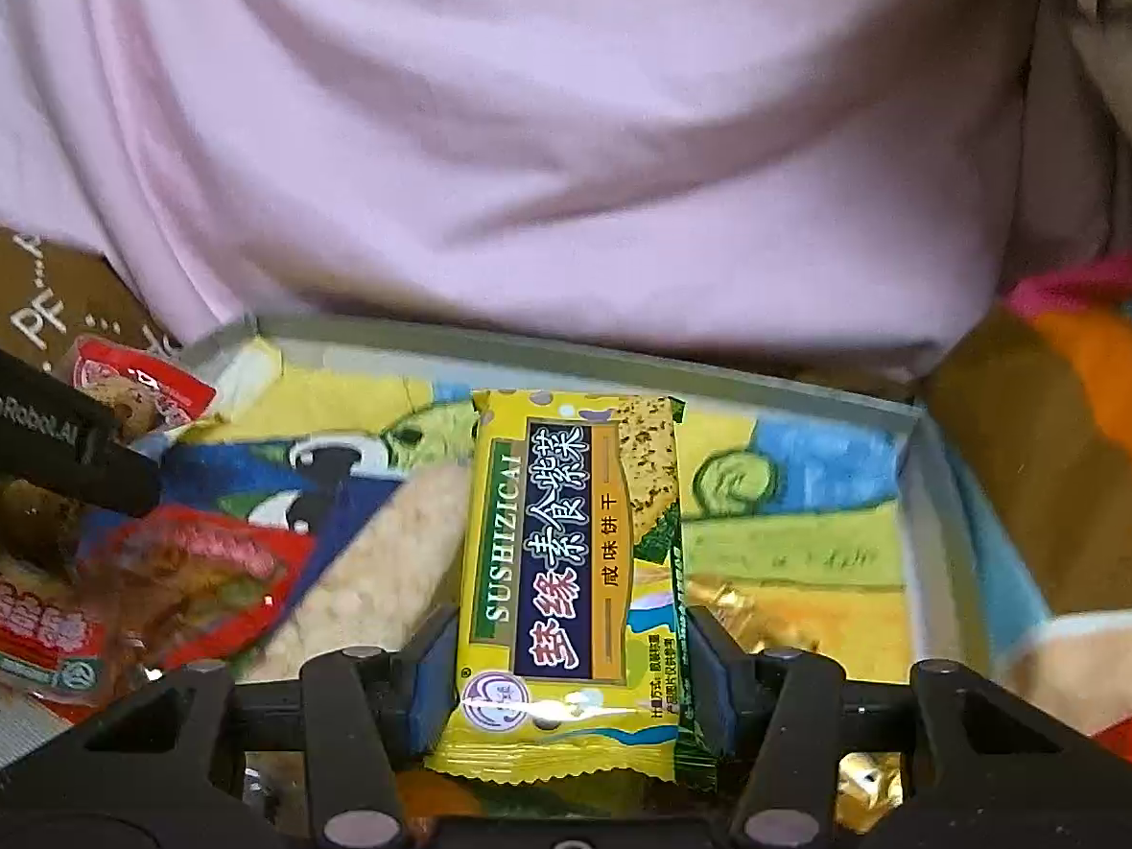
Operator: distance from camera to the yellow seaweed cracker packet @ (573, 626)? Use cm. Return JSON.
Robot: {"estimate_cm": 13.5}
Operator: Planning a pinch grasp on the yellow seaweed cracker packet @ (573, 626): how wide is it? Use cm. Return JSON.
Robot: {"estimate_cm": 4.3}
